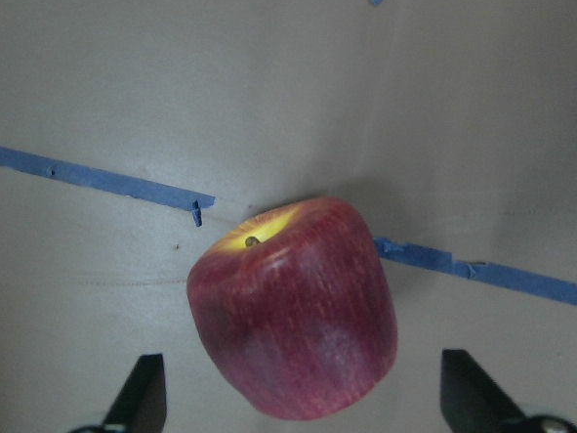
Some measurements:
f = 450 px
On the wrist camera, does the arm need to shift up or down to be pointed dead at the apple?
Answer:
Up.
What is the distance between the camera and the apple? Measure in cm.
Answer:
14 cm.
